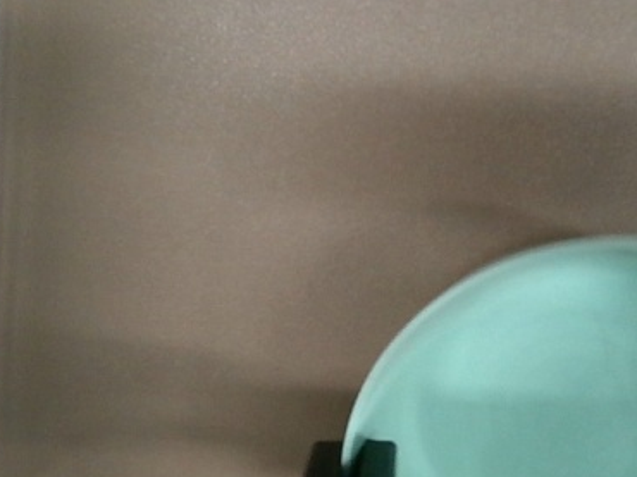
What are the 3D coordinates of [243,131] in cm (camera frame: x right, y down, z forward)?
(-1.8, -2.7, 17.3)

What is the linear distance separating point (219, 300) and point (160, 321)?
0.02 m

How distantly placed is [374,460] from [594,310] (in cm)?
6.8

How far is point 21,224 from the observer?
7.46 inches

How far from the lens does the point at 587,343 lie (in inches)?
6.56

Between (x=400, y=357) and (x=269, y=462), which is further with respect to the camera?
(x=269, y=462)

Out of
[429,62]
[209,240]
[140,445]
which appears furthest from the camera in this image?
[140,445]

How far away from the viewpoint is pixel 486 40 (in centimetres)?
15.7

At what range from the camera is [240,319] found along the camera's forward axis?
0.611 feet

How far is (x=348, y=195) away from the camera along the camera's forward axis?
0.565 feet

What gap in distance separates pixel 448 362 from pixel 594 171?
62 millimetres

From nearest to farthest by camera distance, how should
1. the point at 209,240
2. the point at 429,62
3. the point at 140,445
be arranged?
the point at 429,62, the point at 209,240, the point at 140,445

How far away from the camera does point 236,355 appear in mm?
189

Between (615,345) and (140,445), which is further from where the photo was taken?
(140,445)

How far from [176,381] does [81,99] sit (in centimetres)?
8.0

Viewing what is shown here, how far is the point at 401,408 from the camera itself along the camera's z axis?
17.7cm

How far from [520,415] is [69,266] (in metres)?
0.13

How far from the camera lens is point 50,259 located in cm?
19.1

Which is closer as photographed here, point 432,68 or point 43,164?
point 432,68

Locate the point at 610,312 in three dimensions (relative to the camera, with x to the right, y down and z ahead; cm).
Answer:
(7.5, 1.9, 16.3)

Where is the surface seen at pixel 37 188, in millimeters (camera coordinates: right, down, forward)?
(-74, -13, 186)

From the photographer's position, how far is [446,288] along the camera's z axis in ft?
0.57

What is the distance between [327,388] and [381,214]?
52 mm
